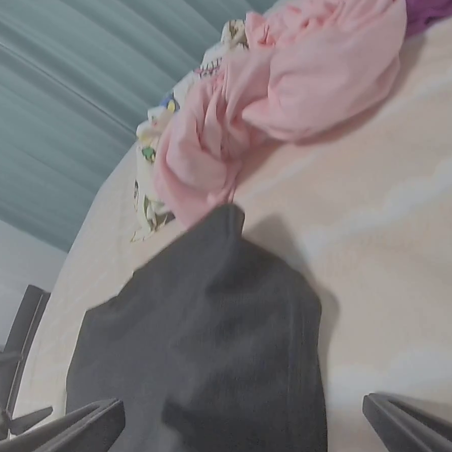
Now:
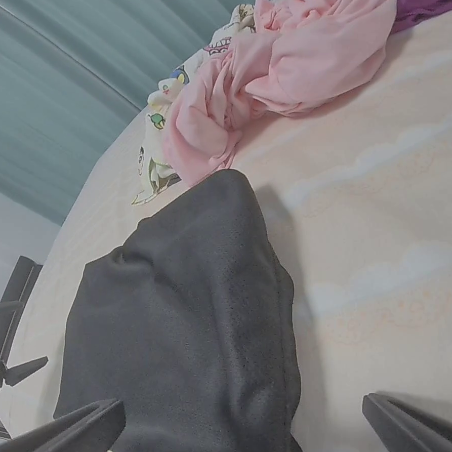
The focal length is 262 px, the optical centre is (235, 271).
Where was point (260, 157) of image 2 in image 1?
[265, 193]
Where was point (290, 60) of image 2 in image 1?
[293, 79]
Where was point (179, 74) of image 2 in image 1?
[169, 102]
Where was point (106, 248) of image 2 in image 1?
[104, 292]
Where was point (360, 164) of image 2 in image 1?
[390, 207]
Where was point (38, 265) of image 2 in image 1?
[45, 297]
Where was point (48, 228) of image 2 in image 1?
[56, 255]
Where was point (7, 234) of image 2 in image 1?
[14, 264]
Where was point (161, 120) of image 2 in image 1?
[152, 153]
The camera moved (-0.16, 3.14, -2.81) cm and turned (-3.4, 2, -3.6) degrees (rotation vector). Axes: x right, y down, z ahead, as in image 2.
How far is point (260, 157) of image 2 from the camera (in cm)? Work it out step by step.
Same point in image 1: (265, 193)
Lens distortion: too large to triangulate
Depth by eye ≈ 22.0 cm
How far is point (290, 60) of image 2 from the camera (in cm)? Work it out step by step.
Same point in image 1: (293, 79)
Lens distortion: too large to triangulate
Depth by eye ≈ 16.3 cm
